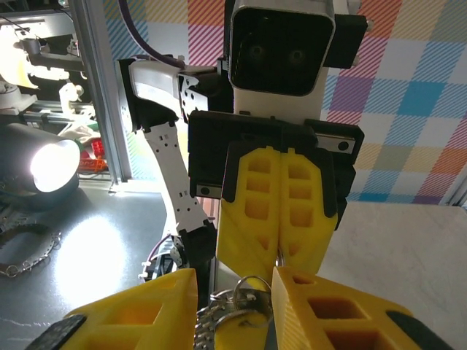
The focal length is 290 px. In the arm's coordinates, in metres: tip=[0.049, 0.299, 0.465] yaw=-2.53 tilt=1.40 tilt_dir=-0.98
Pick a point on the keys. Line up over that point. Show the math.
Keys: at (240, 332)
Spot straight below the gripper: (226, 332)
Gap right in the picture ≈ 0.006 m
Gap up in the picture ≈ 0.002 m
Picture right, in the arm's axes = (cos(yaw), sin(yaw)) = (cos(-2.53), sin(-2.53)) = (-0.819, -0.574)
Picture up, in the arm's axes = (-sin(yaw), cos(yaw)) = (0.574, -0.819)
Move = gap right × picture right + gap up × picture up = 0.006 × (-0.819, -0.574) + 0.002 × (0.574, -0.819) = (-0.004, -0.005) m
Goal = tip + move = (0.049, 0.299) + (-0.004, -0.005) = (0.045, 0.294) m
Length of the move = √((-0.004)² + (-0.005)²) = 0.006 m
Lined up before moving (within 0.02 m)? 0.006 < 0.02, so yes
